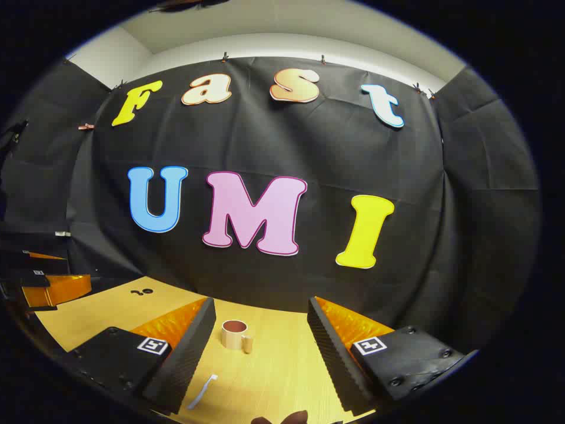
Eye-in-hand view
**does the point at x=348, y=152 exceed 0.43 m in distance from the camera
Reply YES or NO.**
YES

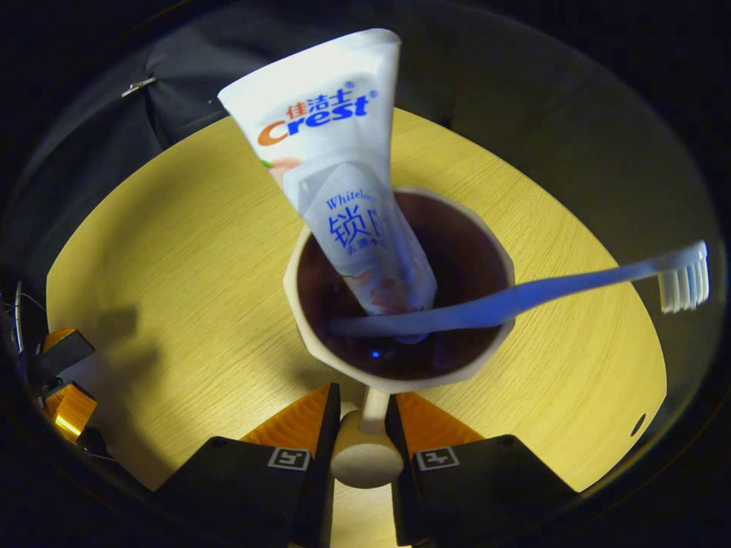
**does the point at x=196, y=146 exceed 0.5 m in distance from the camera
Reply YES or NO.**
NO

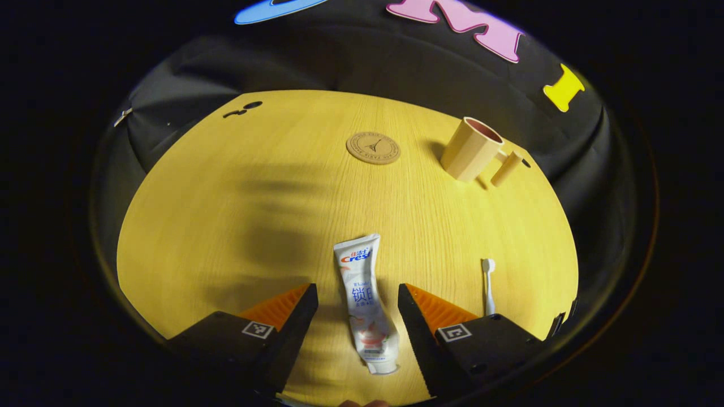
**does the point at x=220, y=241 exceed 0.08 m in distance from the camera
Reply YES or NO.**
YES

